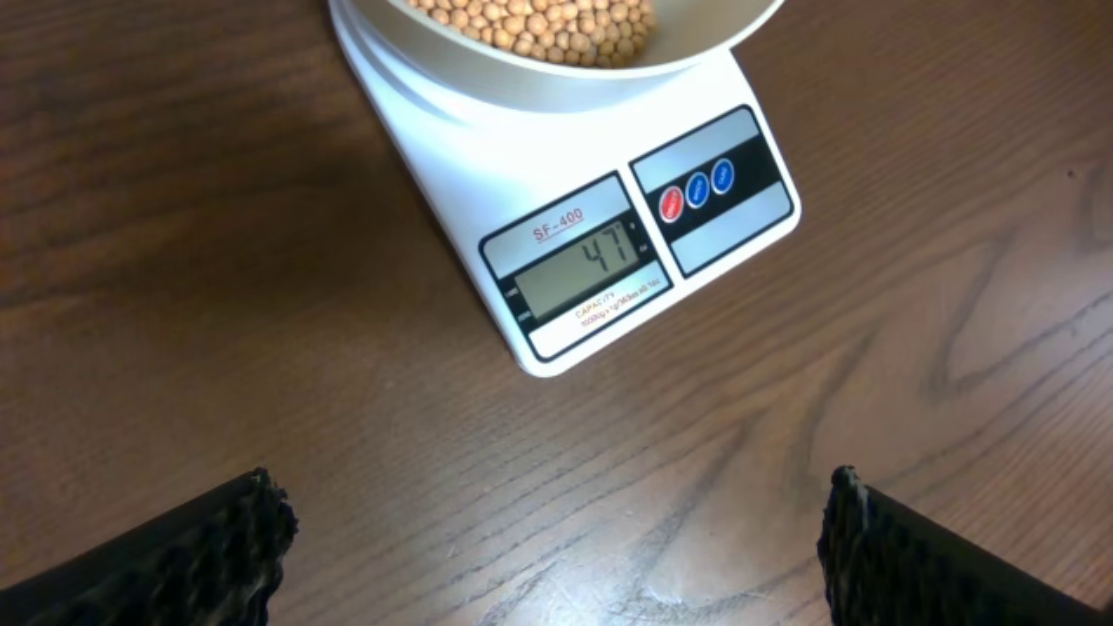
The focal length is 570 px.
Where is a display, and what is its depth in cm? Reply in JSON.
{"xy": [600, 254], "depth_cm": 23.1}
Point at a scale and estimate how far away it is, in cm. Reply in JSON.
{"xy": [604, 206], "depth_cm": 23.2}
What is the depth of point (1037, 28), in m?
0.334
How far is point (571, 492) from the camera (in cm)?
23.5
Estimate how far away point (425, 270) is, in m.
0.231
